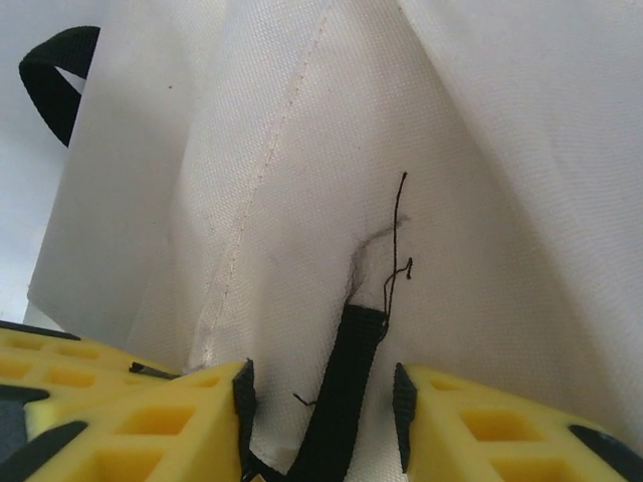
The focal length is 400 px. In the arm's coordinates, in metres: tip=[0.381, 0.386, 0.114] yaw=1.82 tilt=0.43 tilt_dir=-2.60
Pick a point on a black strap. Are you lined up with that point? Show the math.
Black strap: at (352, 373)
Spot straight below the gripper: (327, 375)
Offset right in the picture ≈ 0.006 m
Offset up in the picture ≈ 0.000 m
Picture right, in the arm's axes = (cos(yaw), sin(yaw)) = (cos(1.82), sin(1.82)) = (-0.247, 0.969)
Picture up, in the arm's axes = (-sin(yaw), cos(yaw)) = (-0.969, -0.247)
Move = offset right × picture right + offset up × picture up = 0.006 × (-0.247, 0.969) + 0.000 × (-0.969, -0.247) = (-0.001, 0.006) m
New position = tip + move = (0.381, 0.386) + (-0.001, 0.006) = (0.380, 0.392) m
Distance to move = √((-0.001)² + 0.006²) = 0.006 m
Lined up (within 0.02 m)? 0.006 < 0.02, so yes
